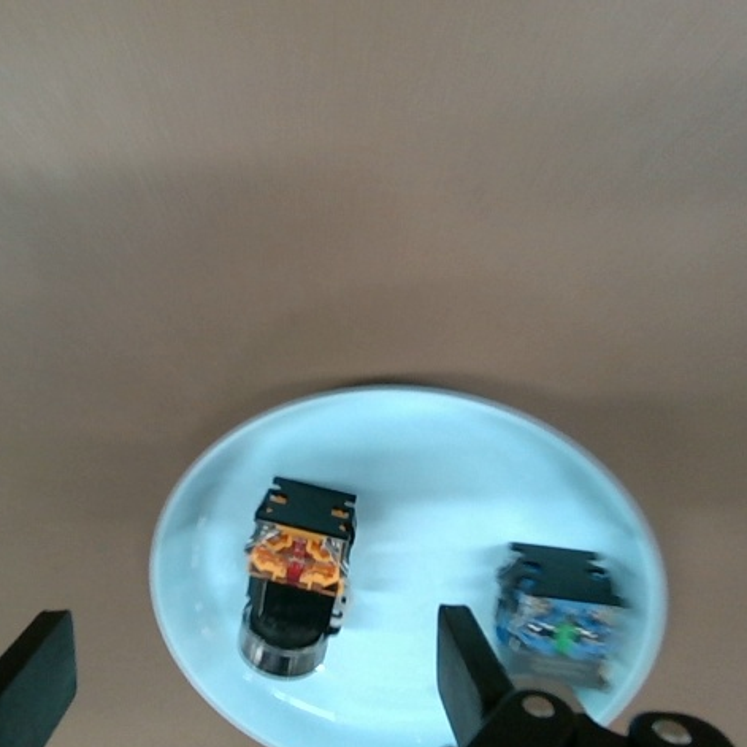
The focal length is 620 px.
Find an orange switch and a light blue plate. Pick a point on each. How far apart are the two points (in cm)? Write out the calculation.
Orange switch: at (297, 590), depth ≈ 21.8 cm
Light blue plate: at (421, 460), depth ≈ 22.2 cm
Difference in the image plane ≈ 6.4 cm
Depth difference = 22.2 − 21.8 = 0.4 cm
Straight-line distance = √(difference in the image plane² + depth difference²) = √(6.4² + 0.4²) = 6.4 cm
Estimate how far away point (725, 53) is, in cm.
16.3
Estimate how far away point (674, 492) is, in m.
0.215
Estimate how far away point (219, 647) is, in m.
0.267
